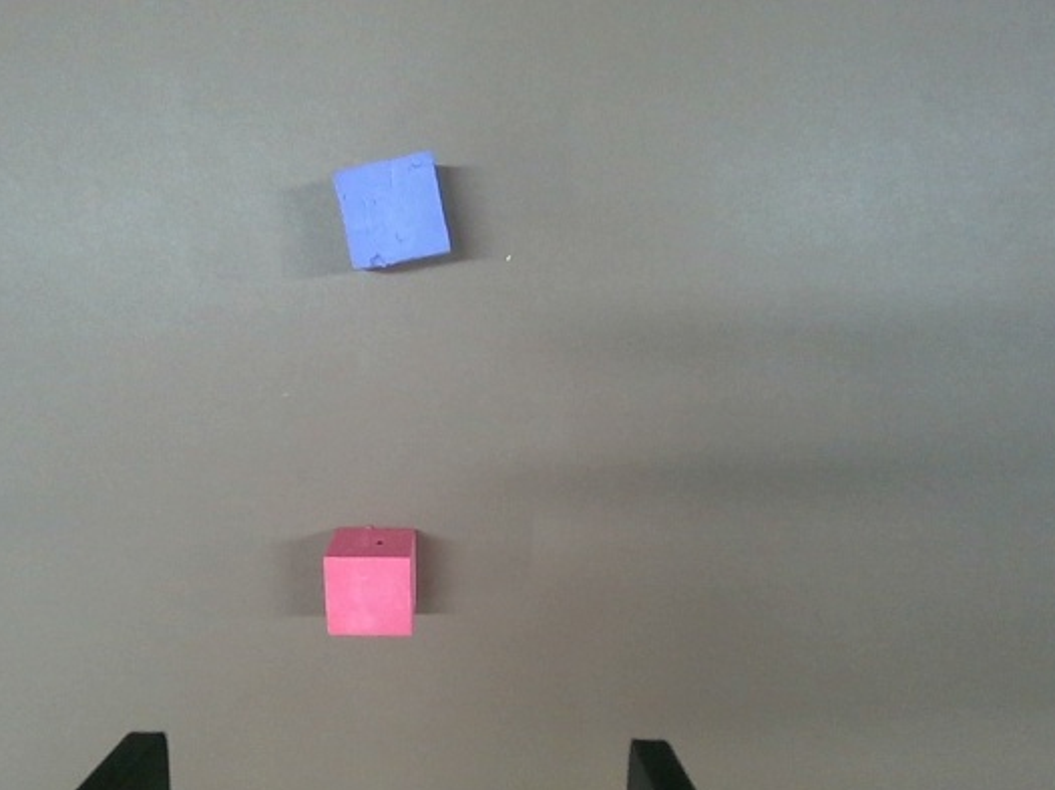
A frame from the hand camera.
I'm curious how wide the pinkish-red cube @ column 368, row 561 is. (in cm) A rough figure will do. About 6cm across.
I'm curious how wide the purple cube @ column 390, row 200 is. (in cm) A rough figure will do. About 6cm across.
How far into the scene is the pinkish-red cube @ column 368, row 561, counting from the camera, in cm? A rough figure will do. It's roughly 53cm from the lens.
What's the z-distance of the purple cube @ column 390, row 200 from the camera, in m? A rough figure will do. That's 0.47m.
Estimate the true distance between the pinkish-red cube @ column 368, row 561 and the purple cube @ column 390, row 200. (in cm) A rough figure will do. I get 23cm.
